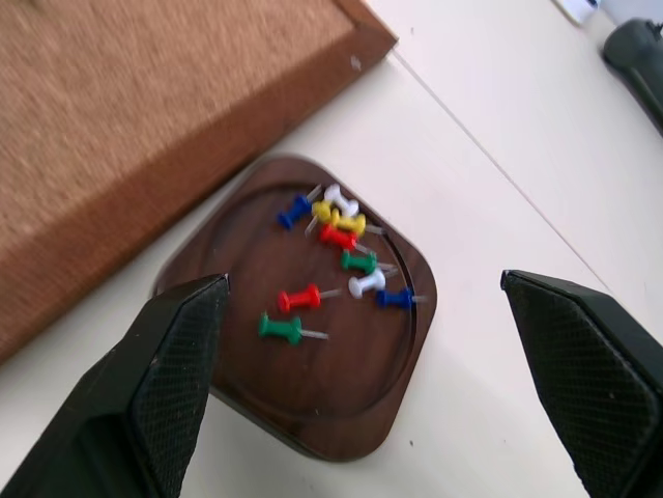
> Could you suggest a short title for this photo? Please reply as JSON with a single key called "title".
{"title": "Colourful Push Pins on a Dark Brown Tray"}
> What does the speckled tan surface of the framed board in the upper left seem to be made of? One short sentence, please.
It looks like it is made of cork.
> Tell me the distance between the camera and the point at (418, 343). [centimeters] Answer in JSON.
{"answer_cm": 18.1}
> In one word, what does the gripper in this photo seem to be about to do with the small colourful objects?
Picking
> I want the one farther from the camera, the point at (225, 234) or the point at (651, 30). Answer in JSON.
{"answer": "point at (651, 30)"}
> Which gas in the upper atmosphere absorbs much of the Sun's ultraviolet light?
Ozone
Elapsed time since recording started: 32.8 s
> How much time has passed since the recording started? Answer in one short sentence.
The recording started 32.8 seconds ago.
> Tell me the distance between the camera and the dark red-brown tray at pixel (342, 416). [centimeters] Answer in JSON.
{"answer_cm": 15.3}
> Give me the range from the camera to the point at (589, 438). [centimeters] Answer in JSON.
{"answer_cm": 7.0}
